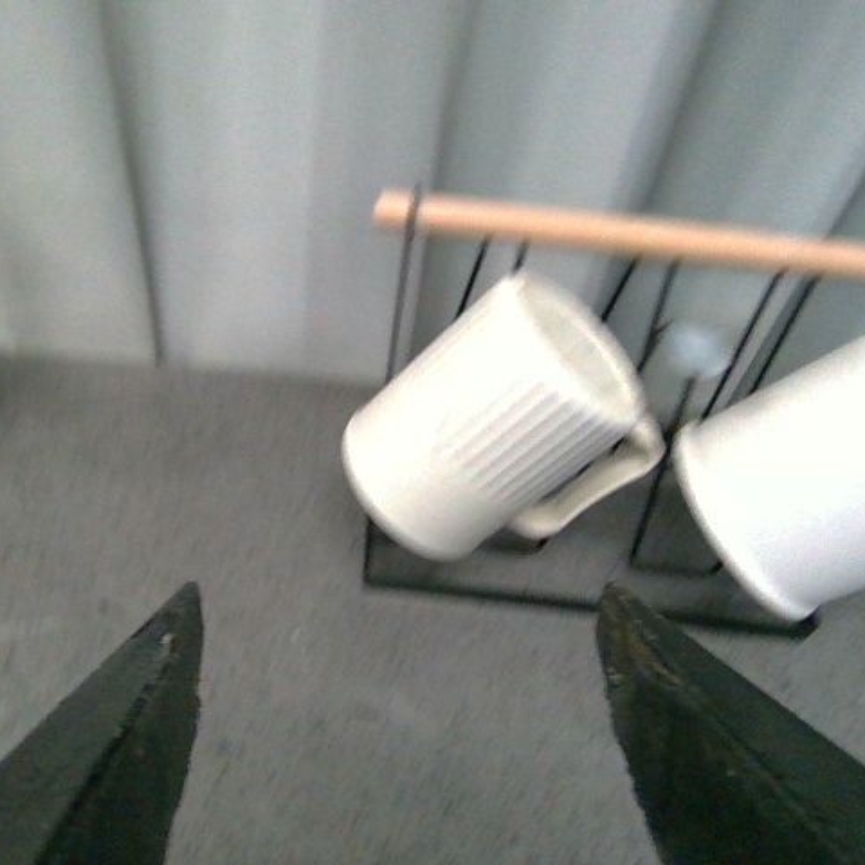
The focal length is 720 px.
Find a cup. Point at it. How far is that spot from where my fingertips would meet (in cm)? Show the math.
Where the fingertips would meet: at (385, 602), depth ≈ 10.0 cm
Cup: at (462, 451), depth ≈ 26.8 cm
Forward = object depth - fingertip depth = 26.8 - 10.0 = 16.8 cm
Right of the fingertips ≈ 4.2 cm
Down from the fingertips ≈ -1.9 cm
Distance = √(forward² + right² + down²) = √(16.8² + 4.2² + (-1.9)²) = 17.4 cm
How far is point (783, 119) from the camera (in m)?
0.366
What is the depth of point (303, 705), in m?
0.318
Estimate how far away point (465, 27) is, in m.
0.338
